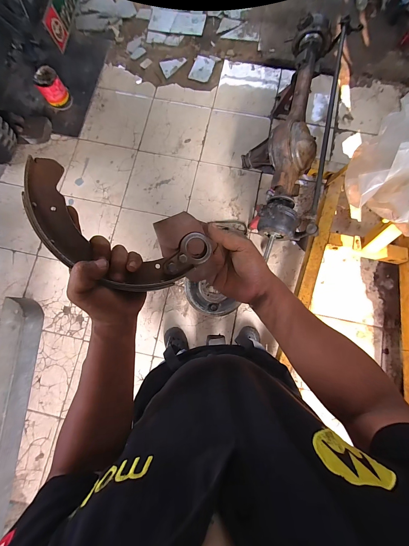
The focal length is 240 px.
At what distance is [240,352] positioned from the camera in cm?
50.0

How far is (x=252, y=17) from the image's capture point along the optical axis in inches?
63.74

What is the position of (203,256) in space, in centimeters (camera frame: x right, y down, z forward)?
(-0.2, -2.3, 33.2)

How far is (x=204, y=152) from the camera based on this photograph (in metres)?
1.525

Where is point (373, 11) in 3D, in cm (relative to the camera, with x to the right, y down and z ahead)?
(111.7, -172.7, 156.5)

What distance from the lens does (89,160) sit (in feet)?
4.989

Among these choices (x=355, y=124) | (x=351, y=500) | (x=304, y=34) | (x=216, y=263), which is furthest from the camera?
(x=355, y=124)

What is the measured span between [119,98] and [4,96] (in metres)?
0.737

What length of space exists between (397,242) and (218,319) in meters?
1.060

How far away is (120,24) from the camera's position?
164.8cm

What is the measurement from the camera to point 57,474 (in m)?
0.273

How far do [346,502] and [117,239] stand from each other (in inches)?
58.27

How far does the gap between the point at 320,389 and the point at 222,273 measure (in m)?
0.204

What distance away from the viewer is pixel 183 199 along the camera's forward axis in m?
1.461

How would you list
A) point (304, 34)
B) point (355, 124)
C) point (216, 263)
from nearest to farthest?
point (216, 263) < point (304, 34) < point (355, 124)

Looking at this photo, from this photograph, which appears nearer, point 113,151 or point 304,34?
point 304,34

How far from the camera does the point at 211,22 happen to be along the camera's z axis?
1610 mm

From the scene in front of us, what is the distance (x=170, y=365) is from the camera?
0.488 m

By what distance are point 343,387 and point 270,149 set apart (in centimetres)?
109.8

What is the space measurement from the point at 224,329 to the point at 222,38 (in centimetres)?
191.9

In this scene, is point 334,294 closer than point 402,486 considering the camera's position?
No

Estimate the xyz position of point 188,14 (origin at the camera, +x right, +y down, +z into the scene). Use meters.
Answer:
(-0.111, -1.746, 1.605)

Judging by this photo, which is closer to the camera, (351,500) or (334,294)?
(351,500)
